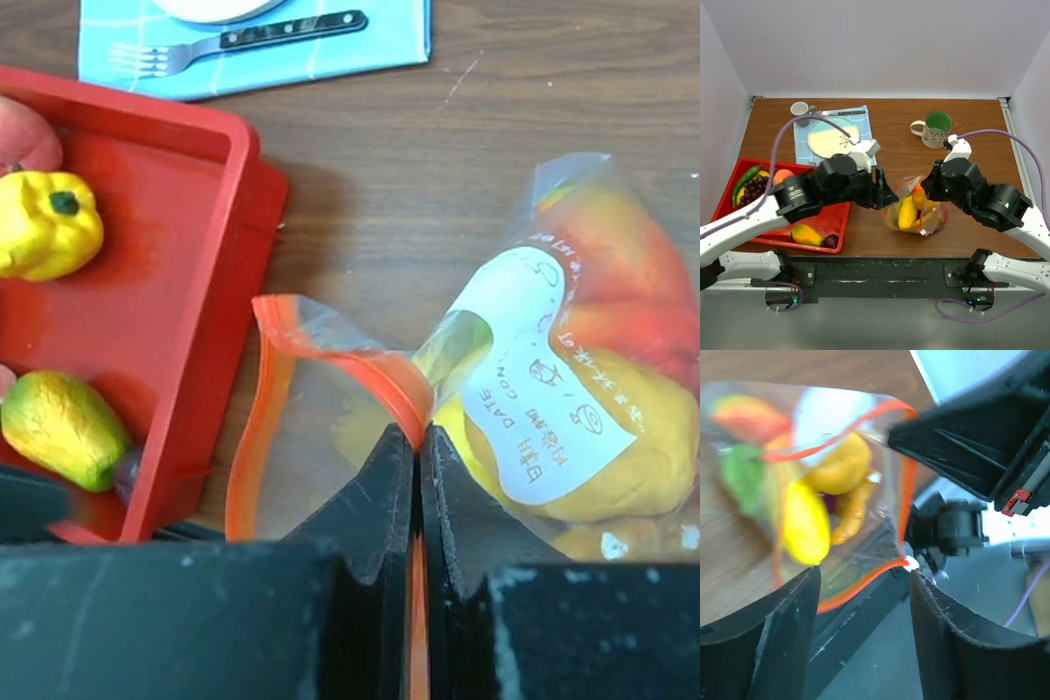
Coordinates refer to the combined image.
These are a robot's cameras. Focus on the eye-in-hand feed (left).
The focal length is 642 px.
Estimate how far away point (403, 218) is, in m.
0.427
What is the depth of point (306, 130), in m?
0.456
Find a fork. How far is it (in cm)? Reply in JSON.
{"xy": [265, 34], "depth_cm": 45.7}
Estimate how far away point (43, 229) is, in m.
0.455
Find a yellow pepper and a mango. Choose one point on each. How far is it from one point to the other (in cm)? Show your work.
Yellow pepper: pixel (41, 226), depth: about 45.4 cm
Mango: pixel (67, 431), depth: about 44.4 cm
Offset across the image: about 14.8 cm
Depth offset = 45.4 - 44.4 = 1.0 cm
Straight-line distance = sqrt(offset across the image^2 + depth offset^2) = sqrt(14.8^2 + 1.0^2) = 14.8 cm
